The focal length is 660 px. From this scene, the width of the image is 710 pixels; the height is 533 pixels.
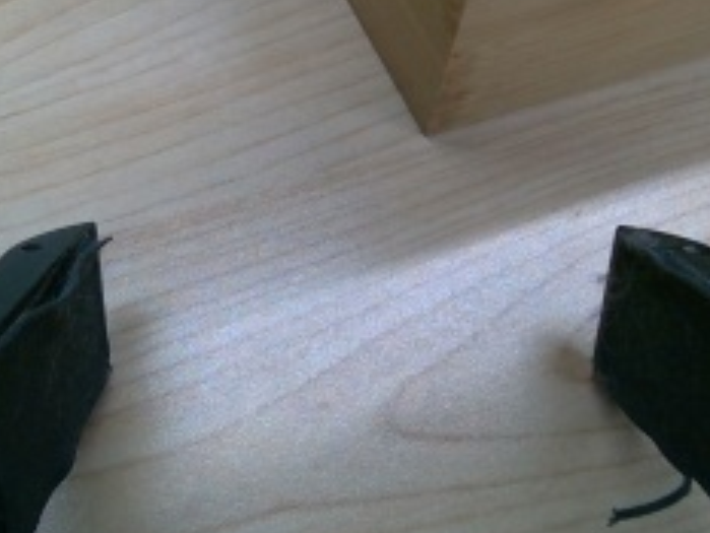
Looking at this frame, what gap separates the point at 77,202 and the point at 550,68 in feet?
0.280

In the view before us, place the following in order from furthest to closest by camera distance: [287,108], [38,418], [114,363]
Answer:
[287,108] > [114,363] > [38,418]

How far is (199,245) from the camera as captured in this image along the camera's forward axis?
0.359 ft

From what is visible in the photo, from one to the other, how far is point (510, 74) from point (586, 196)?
25mm

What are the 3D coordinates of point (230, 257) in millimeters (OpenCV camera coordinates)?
(-21, -2, 109)

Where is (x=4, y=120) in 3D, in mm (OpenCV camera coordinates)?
(-66, -27, 117)

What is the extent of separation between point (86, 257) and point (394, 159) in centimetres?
6.0

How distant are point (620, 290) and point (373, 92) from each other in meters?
0.060

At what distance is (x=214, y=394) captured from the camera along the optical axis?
9.9cm

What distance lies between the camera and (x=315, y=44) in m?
0.131

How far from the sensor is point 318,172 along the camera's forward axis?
11.8 centimetres

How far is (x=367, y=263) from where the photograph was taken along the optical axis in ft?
0.363

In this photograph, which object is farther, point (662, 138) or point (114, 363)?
point (662, 138)

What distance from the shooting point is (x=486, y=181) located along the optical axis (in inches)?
4.71

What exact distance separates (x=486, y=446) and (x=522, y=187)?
0.046 meters

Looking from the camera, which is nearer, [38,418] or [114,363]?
[38,418]

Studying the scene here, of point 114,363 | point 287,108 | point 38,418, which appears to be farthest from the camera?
point 287,108

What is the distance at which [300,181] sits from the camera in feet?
0.382

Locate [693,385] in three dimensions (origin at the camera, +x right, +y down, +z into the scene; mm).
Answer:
(37, 13, 78)

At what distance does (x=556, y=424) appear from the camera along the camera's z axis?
4.01 inches

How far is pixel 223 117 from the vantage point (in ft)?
0.398

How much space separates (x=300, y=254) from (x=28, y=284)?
4.9cm

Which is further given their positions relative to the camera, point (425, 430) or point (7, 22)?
point (7, 22)
